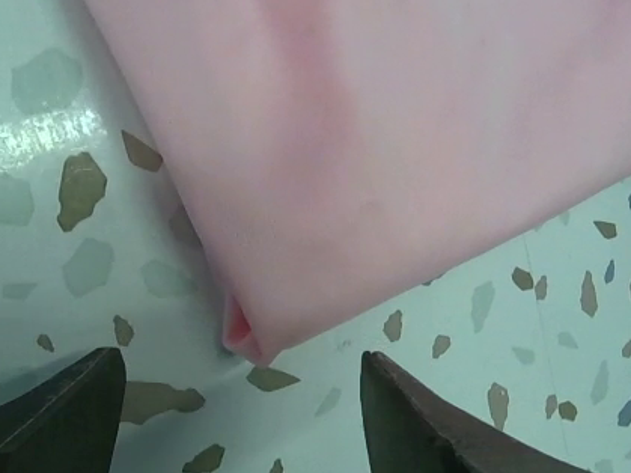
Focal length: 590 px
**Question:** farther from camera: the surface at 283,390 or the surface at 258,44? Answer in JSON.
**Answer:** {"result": "surface at 283,390"}

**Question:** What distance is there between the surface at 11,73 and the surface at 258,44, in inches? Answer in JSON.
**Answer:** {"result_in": 2.4}

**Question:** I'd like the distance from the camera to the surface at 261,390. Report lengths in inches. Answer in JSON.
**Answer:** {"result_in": 7.0}

